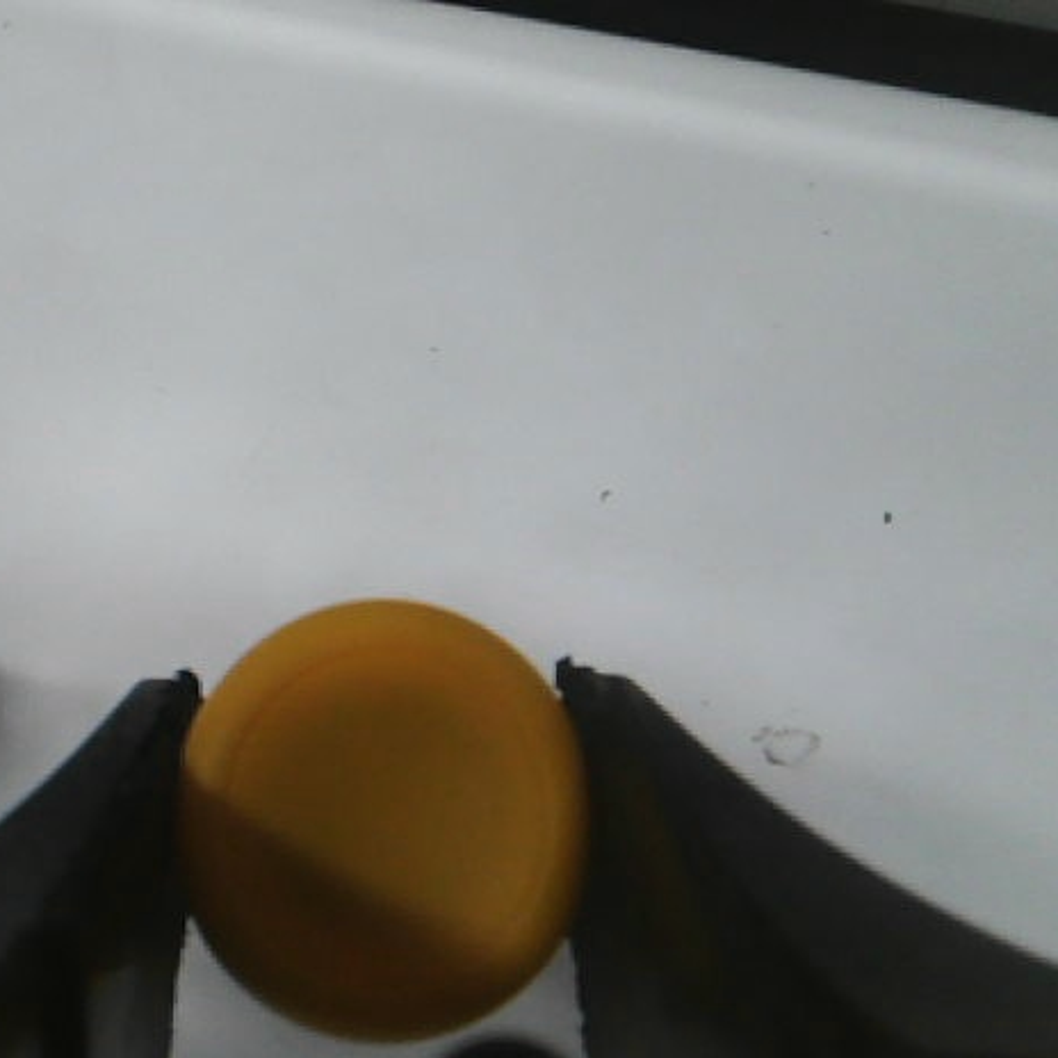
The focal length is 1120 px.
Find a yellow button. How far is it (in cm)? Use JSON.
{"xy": [384, 799], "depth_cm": 10.0}
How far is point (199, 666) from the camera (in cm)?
18.1
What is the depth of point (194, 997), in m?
0.169
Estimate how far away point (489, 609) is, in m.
0.181
